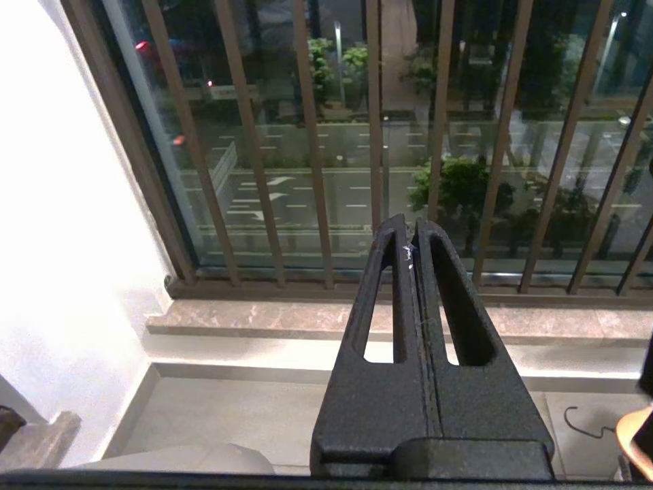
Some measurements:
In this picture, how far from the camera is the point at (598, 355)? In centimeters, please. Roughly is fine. 111
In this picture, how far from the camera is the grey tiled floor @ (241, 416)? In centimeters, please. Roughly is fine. 127
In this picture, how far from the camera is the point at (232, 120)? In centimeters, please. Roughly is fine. 94
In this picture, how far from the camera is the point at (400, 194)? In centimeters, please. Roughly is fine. 99
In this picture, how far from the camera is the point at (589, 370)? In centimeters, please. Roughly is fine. 115
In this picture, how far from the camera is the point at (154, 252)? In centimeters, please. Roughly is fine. 116
